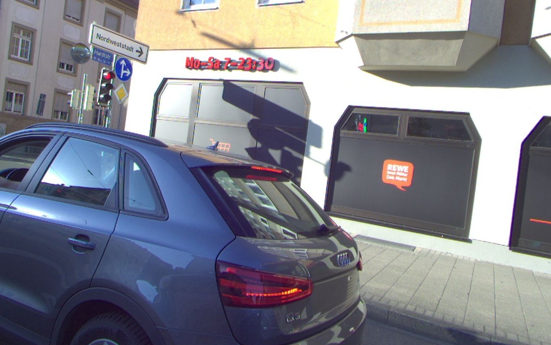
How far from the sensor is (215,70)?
435 inches

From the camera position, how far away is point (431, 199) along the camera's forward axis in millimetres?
8783

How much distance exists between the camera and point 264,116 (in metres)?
10.5

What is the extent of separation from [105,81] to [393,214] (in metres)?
30.5

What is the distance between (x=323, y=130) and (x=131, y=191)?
6.73m

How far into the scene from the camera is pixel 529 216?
8.09 meters

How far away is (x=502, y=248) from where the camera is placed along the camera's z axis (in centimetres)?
819

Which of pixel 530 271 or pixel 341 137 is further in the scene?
pixel 341 137

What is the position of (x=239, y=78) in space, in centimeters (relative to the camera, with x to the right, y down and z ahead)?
(-97, -238, 1072)

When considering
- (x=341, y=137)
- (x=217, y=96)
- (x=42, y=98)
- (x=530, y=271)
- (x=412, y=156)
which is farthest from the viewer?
(x=42, y=98)

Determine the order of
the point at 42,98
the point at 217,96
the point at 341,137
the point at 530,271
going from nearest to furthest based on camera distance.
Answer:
the point at 530,271 → the point at 341,137 → the point at 217,96 → the point at 42,98

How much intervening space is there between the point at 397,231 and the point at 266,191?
695cm

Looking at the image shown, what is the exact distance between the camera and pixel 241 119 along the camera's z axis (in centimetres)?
1072

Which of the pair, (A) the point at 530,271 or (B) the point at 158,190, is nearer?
(B) the point at 158,190

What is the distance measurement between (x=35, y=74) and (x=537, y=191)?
1099 inches

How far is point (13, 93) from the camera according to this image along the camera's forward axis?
24.9m

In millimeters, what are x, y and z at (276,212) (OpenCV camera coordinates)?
(-2, 273, 2953)

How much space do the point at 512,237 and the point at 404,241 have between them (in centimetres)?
192

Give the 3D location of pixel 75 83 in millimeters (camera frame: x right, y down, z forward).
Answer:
(-14407, -6152, 28359)

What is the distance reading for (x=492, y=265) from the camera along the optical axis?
8046mm

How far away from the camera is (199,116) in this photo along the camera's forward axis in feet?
37.0

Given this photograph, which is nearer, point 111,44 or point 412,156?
point 412,156

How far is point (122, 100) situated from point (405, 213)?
7.30 m
